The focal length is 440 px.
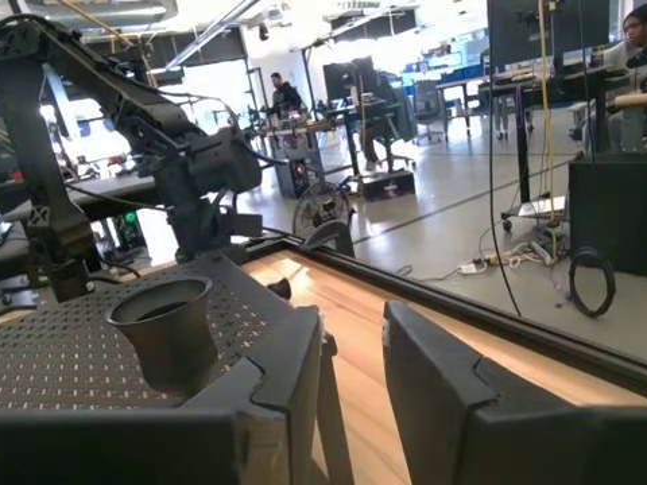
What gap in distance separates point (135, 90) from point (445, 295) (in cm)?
45.1

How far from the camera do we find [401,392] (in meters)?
0.09

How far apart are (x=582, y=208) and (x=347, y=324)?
7.509 feet

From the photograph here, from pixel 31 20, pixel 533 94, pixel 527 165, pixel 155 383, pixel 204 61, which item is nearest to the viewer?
pixel 155 383

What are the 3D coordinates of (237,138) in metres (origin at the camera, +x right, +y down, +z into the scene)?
(-0.098, -0.120, 0.501)

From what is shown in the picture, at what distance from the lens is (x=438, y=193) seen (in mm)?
4549

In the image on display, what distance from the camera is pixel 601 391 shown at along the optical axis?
0.35 metres

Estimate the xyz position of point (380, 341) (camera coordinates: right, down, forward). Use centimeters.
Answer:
(6.1, 10.6, 47.0)

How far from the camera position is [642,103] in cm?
234.8

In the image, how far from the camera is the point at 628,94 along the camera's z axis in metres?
2.42

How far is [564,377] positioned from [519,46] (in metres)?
2.96

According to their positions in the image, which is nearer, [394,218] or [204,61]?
[394,218]

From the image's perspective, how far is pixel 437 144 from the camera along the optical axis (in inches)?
211.76

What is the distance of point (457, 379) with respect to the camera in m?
0.07

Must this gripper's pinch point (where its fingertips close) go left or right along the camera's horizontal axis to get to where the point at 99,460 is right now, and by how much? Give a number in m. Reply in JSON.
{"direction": "left", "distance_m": 0.026}

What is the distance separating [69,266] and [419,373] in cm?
69.8

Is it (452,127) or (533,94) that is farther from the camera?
(452,127)

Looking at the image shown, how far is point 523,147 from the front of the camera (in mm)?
3173

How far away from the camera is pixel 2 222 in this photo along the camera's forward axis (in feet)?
3.98

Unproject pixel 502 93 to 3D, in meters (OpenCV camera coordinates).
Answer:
(1.219, -1.018, 3.015)

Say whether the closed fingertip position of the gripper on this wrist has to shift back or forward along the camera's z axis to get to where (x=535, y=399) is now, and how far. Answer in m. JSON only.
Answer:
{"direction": "back", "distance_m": 0.047}

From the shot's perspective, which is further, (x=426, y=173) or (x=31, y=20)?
(x=426, y=173)

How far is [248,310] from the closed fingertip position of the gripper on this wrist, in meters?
0.17

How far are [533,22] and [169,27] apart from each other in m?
3.75

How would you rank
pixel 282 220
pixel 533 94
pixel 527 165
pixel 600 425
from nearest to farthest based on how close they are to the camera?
pixel 600 425 → pixel 533 94 → pixel 527 165 → pixel 282 220

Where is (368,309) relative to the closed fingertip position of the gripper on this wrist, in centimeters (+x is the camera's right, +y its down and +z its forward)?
(4.8, 6.3, 43.5)

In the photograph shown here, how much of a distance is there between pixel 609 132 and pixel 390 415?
309.9 centimetres
